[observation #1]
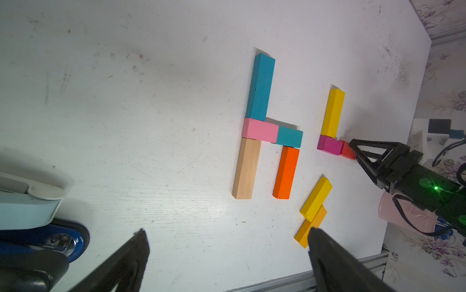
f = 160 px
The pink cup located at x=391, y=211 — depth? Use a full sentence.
The z-distance from the camera to the pink cup located at x=391, y=211 is 505 mm.

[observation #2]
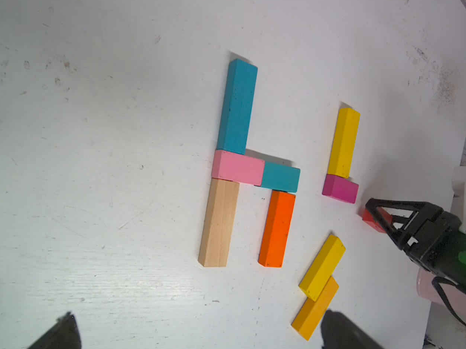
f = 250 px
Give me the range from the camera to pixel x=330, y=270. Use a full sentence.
Pixel x=330, y=270 lies at roughly 381 mm from the camera.

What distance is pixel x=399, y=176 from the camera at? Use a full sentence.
Relative to the camera, pixel x=399, y=176 sits at a depth of 495 mm.

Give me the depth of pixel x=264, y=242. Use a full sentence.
The camera is separated from pixel x=264, y=242 by 317 mm.

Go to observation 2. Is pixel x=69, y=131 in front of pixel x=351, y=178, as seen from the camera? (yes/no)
yes

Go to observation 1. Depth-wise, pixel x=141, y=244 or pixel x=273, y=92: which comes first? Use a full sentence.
Out of pixel x=141, y=244 and pixel x=273, y=92, closest to the camera is pixel x=141, y=244.

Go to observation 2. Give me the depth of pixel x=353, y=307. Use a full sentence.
The z-distance from the camera to pixel x=353, y=307 is 450 mm.

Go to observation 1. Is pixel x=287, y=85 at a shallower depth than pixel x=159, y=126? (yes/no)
no

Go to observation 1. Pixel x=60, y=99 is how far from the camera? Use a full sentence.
The distance between the camera and pixel x=60, y=99 comes out to 158 mm.

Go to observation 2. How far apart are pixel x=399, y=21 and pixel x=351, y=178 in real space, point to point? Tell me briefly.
Straight-line distance, pixel x=399, y=21 to pixel x=351, y=178: 257 mm.

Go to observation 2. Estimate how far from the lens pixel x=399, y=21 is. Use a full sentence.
The camera sees pixel x=399, y=21 at a depth of 452 mm.

